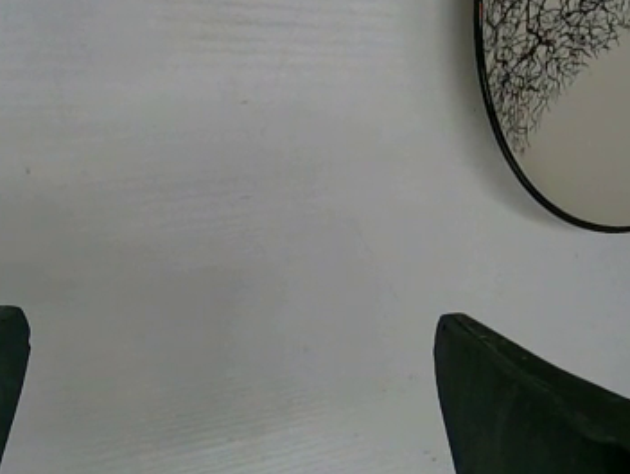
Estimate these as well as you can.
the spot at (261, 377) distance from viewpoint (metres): 0.29
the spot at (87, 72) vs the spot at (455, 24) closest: spot at (87, 72)
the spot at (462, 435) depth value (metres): 0.13
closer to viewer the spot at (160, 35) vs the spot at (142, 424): spot at (160, 35)
